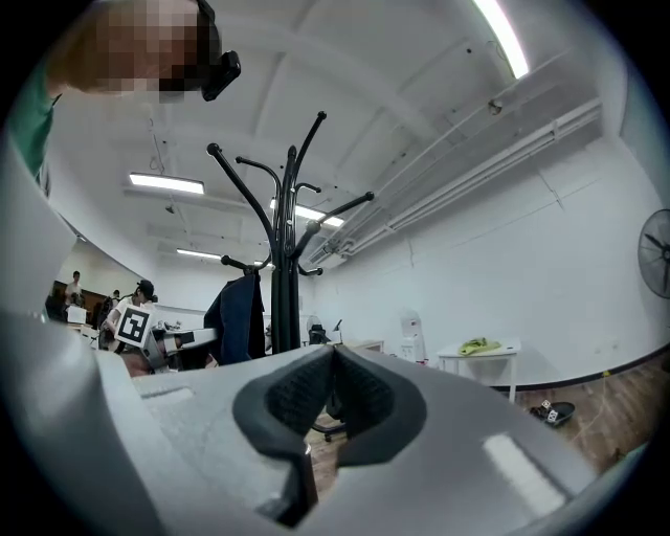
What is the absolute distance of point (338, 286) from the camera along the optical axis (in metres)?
4.856

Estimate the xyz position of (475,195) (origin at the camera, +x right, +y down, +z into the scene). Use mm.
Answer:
(2270, -1171, 1938)

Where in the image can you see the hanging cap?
(239, 314)

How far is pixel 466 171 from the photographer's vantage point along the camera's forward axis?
1938 millimetres

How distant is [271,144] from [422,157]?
2.509 meters

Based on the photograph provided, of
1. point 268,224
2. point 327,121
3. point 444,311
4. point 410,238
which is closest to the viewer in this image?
point 268,224

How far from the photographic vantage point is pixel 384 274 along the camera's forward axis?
3.422 meters

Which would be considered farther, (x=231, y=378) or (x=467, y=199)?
(x=467, y=199)

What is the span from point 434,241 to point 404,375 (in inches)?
120.63

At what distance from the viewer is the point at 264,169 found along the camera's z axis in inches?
15.24

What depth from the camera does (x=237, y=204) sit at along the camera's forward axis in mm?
2916

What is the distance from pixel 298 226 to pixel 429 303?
10.927ft

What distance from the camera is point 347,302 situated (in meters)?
4.398

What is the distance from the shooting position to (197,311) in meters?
3.832

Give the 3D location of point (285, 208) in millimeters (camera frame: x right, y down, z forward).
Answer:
(-114, -132, 336)

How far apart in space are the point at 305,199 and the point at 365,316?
3.032 metres

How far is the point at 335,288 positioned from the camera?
499.8cm

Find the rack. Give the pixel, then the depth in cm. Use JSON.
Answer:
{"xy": [283, 241], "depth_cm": 30.8}

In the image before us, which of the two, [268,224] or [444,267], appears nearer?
[268,224]
